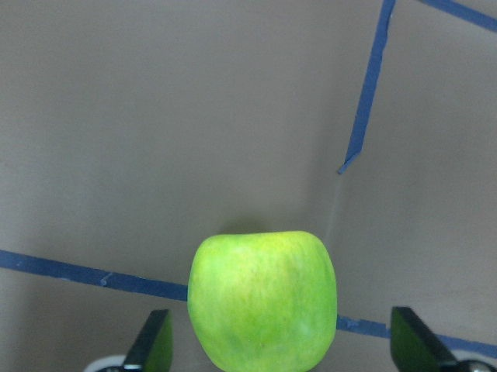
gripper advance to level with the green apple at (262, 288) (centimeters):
1.9
